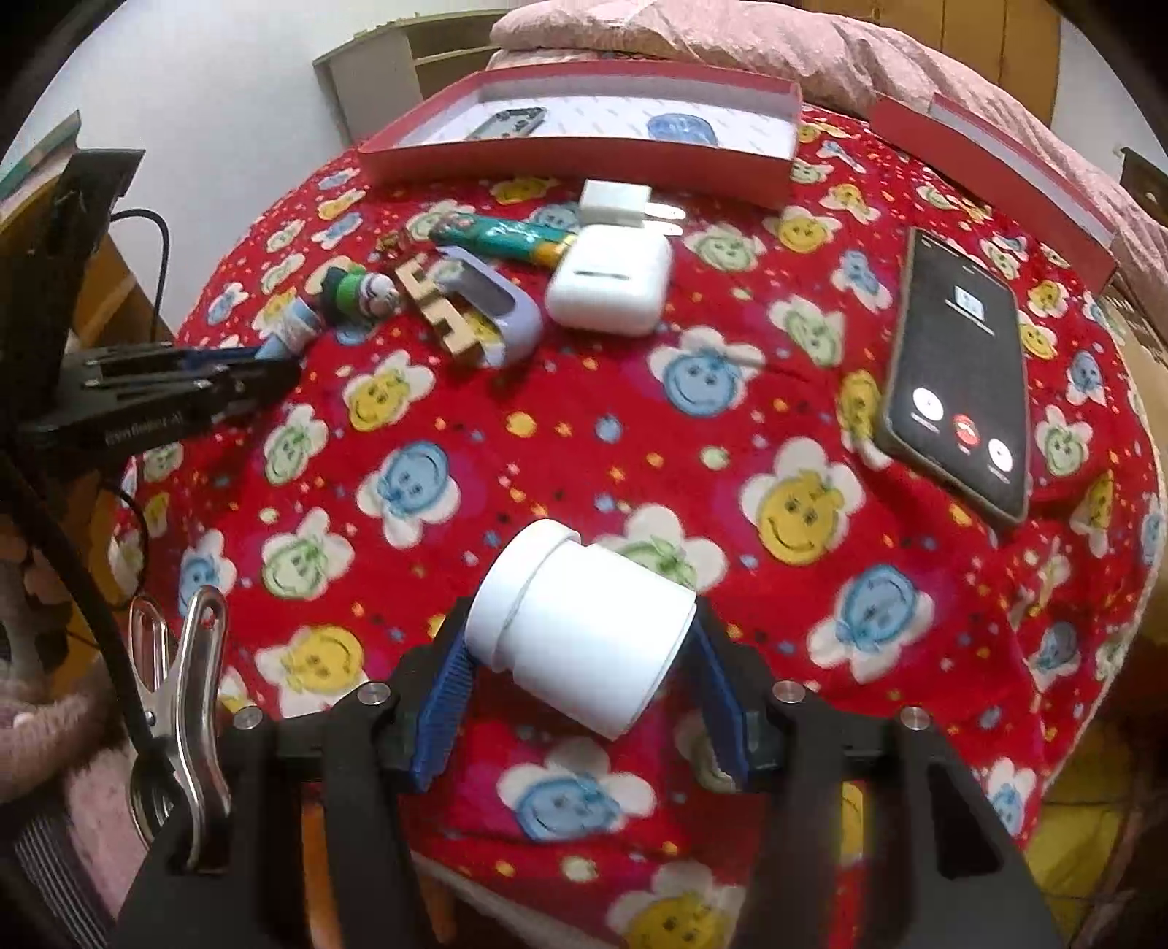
[request] Find the white jar and give the pixel.
[reply] (585, 621)
